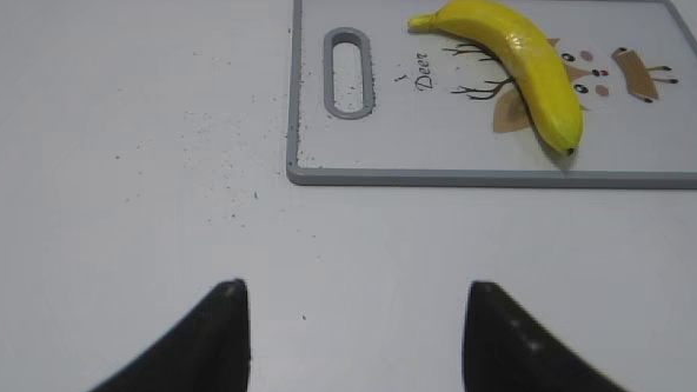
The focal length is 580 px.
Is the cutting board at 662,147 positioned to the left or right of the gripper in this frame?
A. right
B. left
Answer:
A.
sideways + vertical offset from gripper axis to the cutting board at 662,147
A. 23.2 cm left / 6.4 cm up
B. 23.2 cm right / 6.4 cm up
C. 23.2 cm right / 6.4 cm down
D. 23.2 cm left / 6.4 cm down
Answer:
C.
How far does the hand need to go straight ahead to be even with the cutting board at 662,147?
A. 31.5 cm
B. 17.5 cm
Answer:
A.
